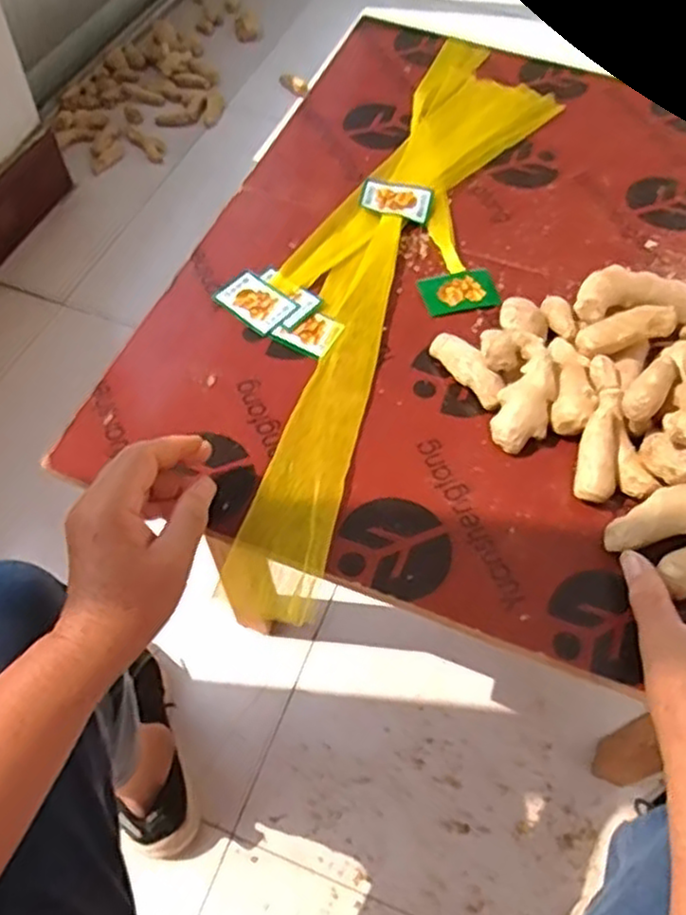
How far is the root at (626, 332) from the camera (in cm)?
50.7
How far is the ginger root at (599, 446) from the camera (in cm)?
47.1
